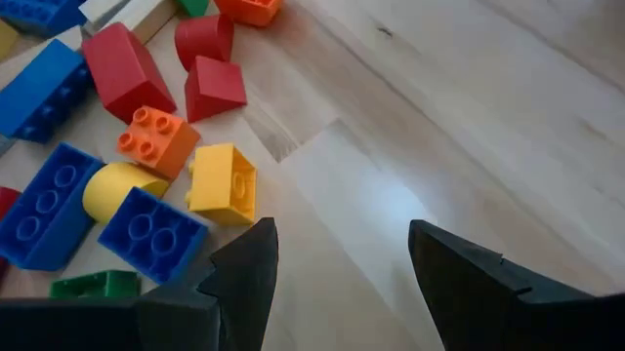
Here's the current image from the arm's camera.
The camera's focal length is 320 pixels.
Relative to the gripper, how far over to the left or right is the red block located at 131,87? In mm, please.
Left: 115 mm.
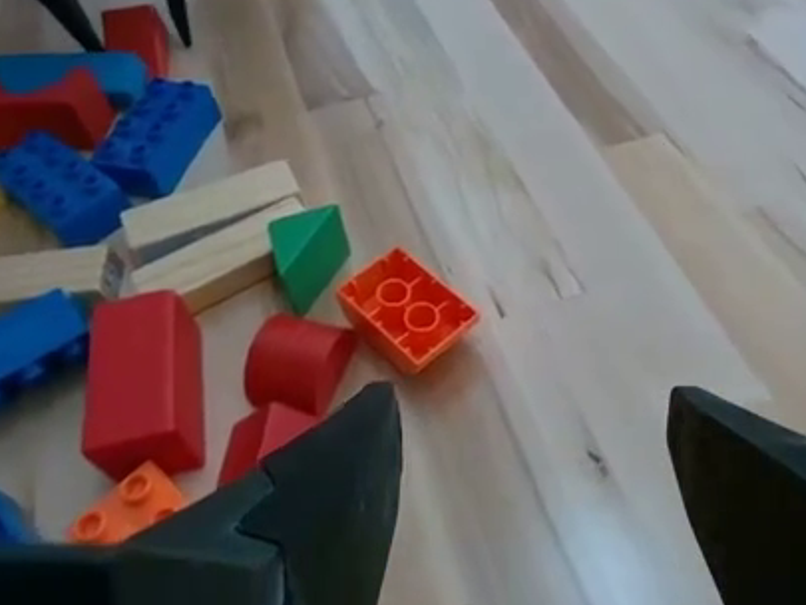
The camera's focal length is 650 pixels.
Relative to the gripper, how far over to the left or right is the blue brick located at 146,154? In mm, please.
Left: 165 mm.
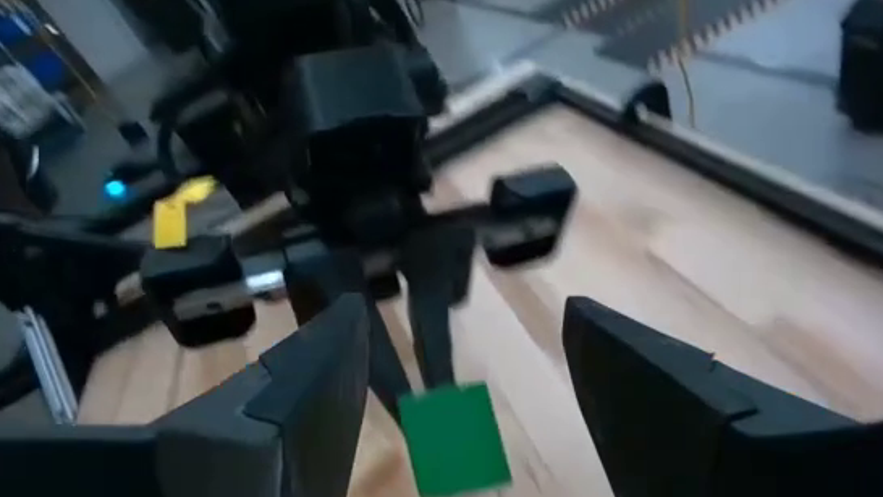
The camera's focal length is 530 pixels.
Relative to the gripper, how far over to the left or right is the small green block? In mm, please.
Left: 2 mm.
